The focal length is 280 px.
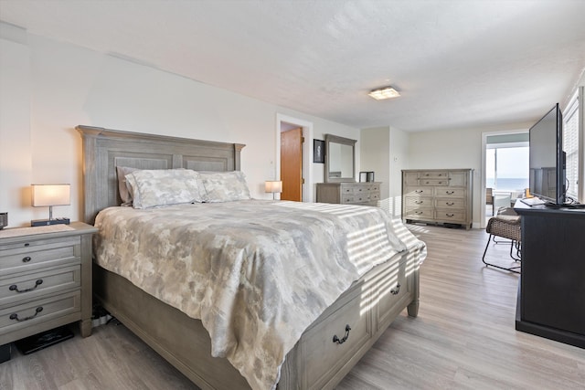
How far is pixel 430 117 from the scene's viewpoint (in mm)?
5523

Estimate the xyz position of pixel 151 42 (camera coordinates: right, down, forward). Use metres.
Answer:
(-1.26, -1.37, 2.53)

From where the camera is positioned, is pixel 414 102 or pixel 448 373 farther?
pixel 414 102

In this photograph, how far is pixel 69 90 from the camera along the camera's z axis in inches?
100

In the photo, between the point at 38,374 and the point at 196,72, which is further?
the point at 196,72

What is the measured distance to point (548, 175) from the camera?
2395 millimetres

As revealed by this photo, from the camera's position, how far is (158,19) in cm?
218

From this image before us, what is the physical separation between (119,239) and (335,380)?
66.6 inches

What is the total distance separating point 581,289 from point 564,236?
358mm

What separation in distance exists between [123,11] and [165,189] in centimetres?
141

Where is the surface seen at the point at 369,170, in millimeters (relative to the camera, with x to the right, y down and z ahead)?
(1864, -596, 6805)

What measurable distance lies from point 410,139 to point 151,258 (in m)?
7.22

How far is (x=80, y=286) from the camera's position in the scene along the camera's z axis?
2057 mm

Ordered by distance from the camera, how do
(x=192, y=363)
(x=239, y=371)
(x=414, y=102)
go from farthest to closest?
(x=414, y=102) > (x=192, y=363) > (x=239, y=371)

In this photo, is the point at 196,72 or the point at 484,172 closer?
the point at 196,72

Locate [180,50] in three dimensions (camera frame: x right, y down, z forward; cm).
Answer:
(-106, -137, 268)

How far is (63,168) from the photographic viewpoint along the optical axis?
2.52m

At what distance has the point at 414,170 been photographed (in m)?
6.83

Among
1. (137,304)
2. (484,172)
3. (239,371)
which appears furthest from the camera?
(484,172)

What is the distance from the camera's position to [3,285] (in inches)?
68.6

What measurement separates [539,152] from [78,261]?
13.5 ft

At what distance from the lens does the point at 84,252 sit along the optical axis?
6.81 ft

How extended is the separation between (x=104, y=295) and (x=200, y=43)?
2.30 m
